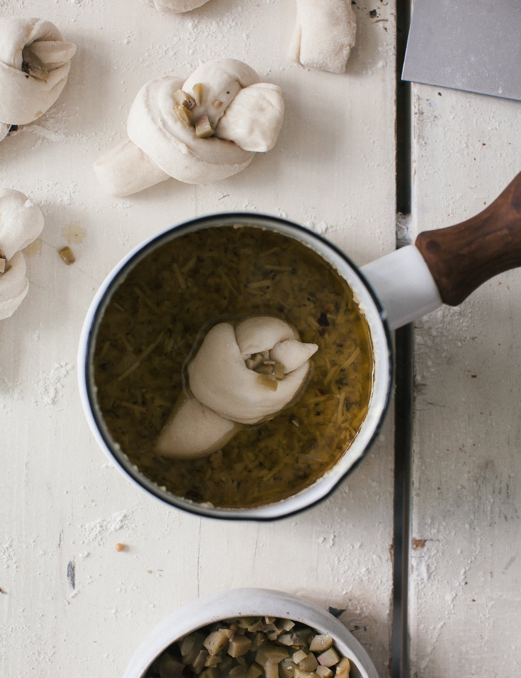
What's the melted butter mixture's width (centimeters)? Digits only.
12.7
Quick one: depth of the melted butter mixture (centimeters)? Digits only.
41.3
